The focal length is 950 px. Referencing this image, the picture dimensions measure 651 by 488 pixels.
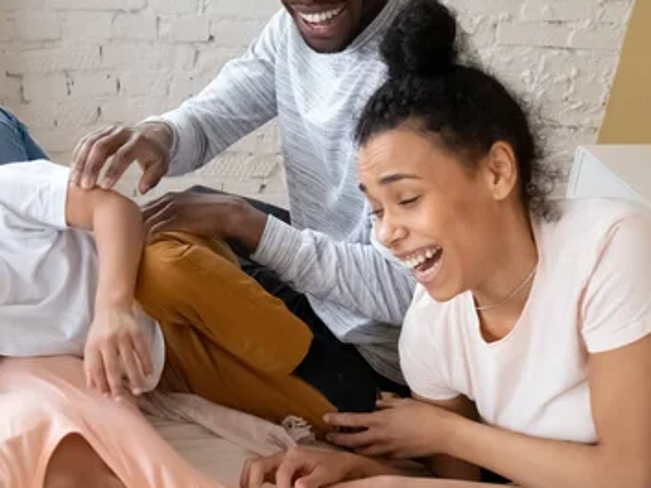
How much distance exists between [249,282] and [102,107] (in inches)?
55.9

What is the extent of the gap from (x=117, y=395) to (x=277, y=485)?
0.76 feet

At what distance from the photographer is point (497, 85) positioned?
45.1 inches

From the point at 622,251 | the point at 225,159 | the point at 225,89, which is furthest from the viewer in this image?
the point at 225,159

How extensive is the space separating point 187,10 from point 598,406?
5.76 feet

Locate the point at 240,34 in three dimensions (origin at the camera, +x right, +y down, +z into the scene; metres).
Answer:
(-0.23, -0.57, 2.59)

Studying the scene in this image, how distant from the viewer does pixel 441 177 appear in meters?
1.09

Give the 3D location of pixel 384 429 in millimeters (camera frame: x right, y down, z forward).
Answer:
(79, 251, 1285)

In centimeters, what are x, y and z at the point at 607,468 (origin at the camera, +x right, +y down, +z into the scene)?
(33, 26, 113)

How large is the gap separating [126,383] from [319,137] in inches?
20.6

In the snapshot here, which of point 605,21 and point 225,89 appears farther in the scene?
point 605,21

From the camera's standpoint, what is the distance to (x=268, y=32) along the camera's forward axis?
165 centimetres

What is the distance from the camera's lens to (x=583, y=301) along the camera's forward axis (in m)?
1.12

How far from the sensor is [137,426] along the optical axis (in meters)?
1.17

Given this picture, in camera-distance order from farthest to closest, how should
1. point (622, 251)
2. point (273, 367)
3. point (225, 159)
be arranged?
point (225, 159) > point (273, 367) > point (622, 251)

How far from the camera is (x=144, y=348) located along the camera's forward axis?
1.21 m

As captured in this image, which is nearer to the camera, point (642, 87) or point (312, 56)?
point (312, 56)

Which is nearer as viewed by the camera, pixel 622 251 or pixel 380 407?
pixel 622 251

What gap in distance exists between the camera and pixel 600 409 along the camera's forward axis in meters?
1.12

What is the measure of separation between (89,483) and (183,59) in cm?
167

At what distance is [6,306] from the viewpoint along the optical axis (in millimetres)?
1294

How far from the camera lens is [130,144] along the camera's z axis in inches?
54.9

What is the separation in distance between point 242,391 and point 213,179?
4.95 feet
